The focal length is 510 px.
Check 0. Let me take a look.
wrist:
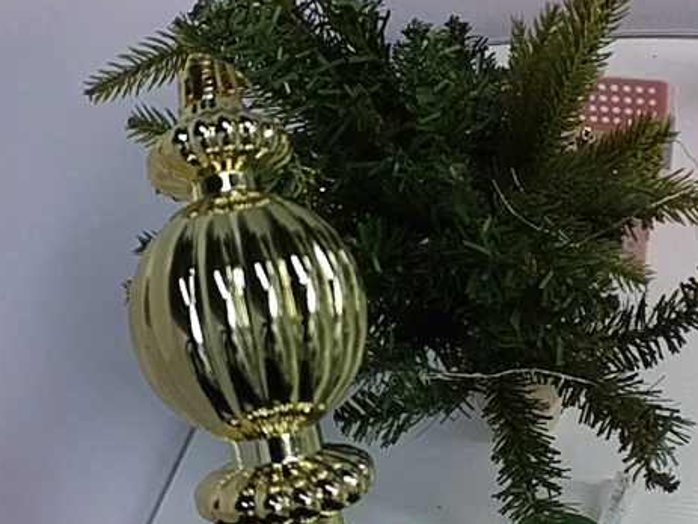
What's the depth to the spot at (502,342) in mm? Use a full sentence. Seen from the camera, the spot at (502,342) lies at a depth of 184 millimeters.
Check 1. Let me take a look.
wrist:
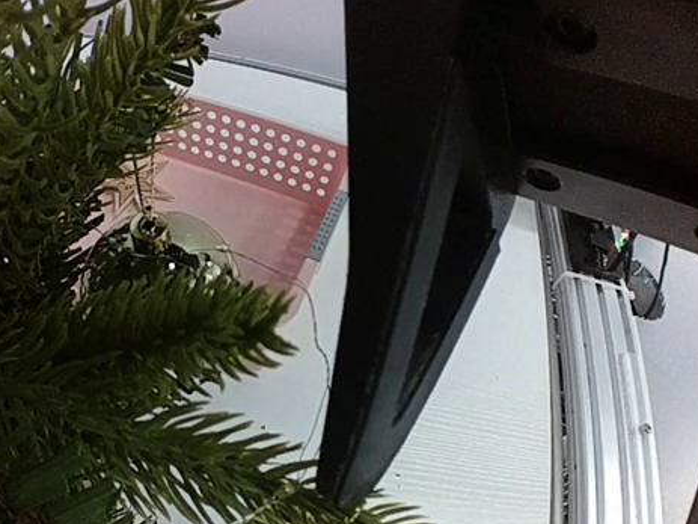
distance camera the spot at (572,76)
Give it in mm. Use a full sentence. From the lens, the spot at (572,76) is about 82 millimeters away.
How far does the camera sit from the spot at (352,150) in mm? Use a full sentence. The spot at (352,150) lies at roughly 69 millimeters from the camera.
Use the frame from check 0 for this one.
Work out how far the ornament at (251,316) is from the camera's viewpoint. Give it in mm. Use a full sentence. The ornament at (251,316) has a depth from the camera of 69 millimeters.
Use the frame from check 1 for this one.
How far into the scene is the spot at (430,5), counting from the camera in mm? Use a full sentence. The camera sees the spot at (430,5) at a depth of 64 millimeters.
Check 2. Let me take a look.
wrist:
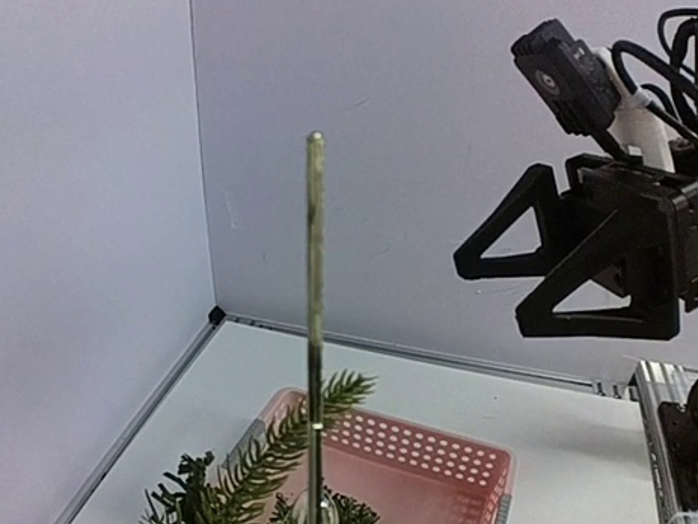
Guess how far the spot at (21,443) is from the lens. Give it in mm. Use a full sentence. The z-distance from the camera to the spot at (21,443) is 453 millimeters.
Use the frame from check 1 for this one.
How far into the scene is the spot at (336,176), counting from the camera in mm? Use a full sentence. As far as I can tell, the spot at (336,176) is 474 millimeters from the camera.
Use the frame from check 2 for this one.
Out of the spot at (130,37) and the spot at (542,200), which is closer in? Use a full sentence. Of the spot at (130,37) and the spot at (542,200), the shallower in depth is the spot at (542,200).
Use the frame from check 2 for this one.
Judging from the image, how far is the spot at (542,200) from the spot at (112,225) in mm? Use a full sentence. distance from the spot at (542,200) to the spot at (112,225) is roughly 504 millimeters
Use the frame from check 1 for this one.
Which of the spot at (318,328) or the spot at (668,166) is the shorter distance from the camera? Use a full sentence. Depth-wise, of the spot at (318,328) and the spot at (668,166), the nearer is the spot at (668,166).
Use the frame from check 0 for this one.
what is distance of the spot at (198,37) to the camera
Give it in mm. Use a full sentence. From where the picture was taken, the spot at (198,37) is about 164 millimeters away.
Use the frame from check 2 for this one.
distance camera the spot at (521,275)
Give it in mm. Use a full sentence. The camera is separated from the spot at (521,275) by 283 millimeters.
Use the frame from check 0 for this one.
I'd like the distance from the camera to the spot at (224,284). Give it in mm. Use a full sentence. The photo places the spot at (224,284) at a depth of 69 millimeters.
